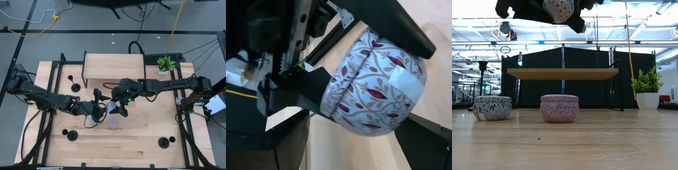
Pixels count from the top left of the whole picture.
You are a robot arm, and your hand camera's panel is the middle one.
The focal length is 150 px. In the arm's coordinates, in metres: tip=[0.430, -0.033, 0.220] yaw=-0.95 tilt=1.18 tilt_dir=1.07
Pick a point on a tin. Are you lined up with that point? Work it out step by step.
Tin: pixel (371, 85)
Going straight down, the gripper lands at: (447, 157)
Gap right in the picture ≈ 0.038 m (measured in the arm's xy plane; from this camera angle, the point appears left of the landing spot)
Gap up in the picture ≈ -0.011 m (measured in the arm's xy plane; from this camera angle, the point appears above the landing spot)
Picture right, in the arm's axes = (cos(yaw), sin(yaw)) = (cos(-0.95), sin(-0.95)) = (0.582, -0.813)
Picture up, in the arm's axes = (-sin(yaw), cos(yaw)) = (0.813, 0.582)
Move = gap right * picture right + gap up * picture up = 0.038 * (0.582, -0.813) + (-0.011) * (0.813, 0.582) = (0.013, -0.037) m
Goal = tip + move = (0.430, -0.033) + (0.013, -0.037) = (0.443, -0.070) m
Length of the move = sqrt(0.013^2 + (-0.037)^2) = 0.039 m
Lined up (within 0.02 m)? 0.039 >= 0.02, so no
